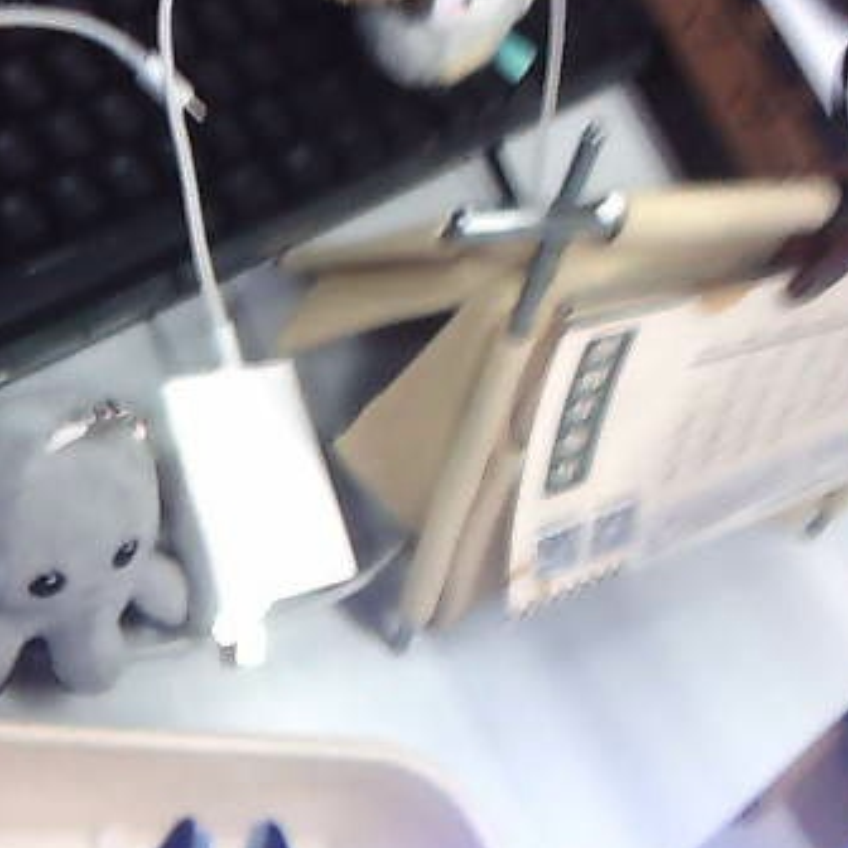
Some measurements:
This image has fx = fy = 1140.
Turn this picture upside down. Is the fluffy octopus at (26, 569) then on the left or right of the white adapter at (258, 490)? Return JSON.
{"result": "right"}
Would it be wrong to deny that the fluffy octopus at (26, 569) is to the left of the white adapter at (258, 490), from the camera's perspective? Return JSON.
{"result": "yes"}
